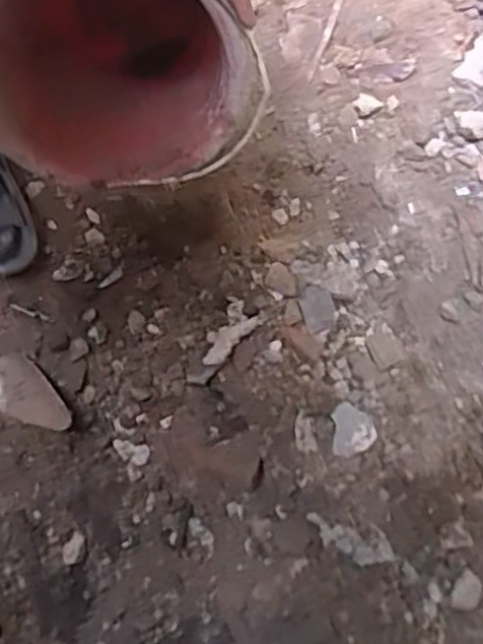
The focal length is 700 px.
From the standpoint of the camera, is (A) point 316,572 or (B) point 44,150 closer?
(B) point 44,150

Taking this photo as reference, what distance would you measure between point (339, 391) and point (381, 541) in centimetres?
17.1

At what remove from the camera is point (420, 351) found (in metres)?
0.93

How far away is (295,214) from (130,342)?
0.945ft

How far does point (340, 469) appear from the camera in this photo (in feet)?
2.85

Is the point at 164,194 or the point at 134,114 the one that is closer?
the point at 134,114

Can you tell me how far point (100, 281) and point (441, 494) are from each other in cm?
49.7

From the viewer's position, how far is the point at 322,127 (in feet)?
3.23

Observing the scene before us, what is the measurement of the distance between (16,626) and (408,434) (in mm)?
529

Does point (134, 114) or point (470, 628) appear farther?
point (470, 628)

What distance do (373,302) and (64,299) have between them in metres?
0.41

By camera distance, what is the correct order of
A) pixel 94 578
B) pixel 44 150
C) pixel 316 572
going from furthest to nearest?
pixel 94 578 → pixel 316 572 → pixel 44 150

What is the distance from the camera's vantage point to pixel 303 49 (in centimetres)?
99.0

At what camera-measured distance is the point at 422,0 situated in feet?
3.16

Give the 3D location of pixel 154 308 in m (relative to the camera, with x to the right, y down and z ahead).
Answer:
(-0.117, -0.022, 0.942)

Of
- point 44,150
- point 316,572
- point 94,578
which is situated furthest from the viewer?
point 94,578

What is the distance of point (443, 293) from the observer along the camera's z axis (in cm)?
93.8

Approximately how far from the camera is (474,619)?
88.6cm

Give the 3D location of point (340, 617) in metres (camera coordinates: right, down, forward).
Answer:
(0.106, 0.315, 0.850)

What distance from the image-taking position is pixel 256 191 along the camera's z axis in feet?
3.17

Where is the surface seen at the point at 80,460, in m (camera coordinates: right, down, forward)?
(-0.214, 0.177, 0.960)

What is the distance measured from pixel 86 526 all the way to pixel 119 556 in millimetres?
55

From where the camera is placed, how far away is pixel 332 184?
0.98 m
